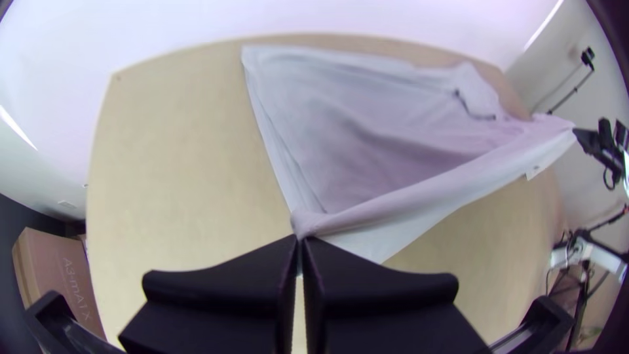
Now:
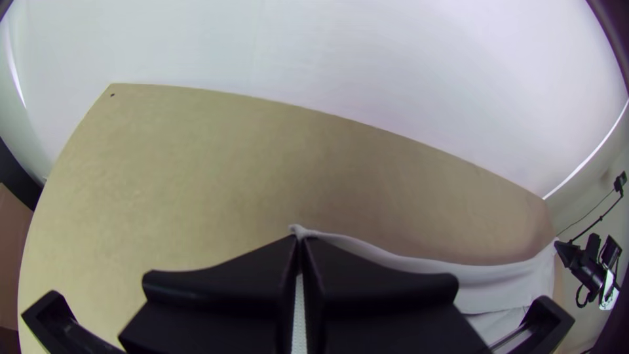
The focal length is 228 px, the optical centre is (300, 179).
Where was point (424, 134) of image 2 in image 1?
[338, 26]
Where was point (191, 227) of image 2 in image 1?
[200, 110]
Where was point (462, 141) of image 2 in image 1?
[373, 24]
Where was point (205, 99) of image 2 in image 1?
[184, 53]
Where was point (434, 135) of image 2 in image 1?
[346, 25]
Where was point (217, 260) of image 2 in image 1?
[218, 118]
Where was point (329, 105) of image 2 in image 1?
[262, 29]
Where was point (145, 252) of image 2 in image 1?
[177, 132]
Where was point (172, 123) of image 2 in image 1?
[169, 72]
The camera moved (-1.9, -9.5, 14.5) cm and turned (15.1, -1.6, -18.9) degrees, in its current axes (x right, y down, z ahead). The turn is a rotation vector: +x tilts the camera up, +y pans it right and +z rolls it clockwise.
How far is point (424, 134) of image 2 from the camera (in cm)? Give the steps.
Same point in image 1: (338, 26)
Lens distortion: too large to triangulate
Estimated depth: about 30.6 cm
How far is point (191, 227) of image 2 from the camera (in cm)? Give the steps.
Same point in image 1: (200, 110)
Lens distortion: too large to triangulate
Estimated depth: about 15.8 cm
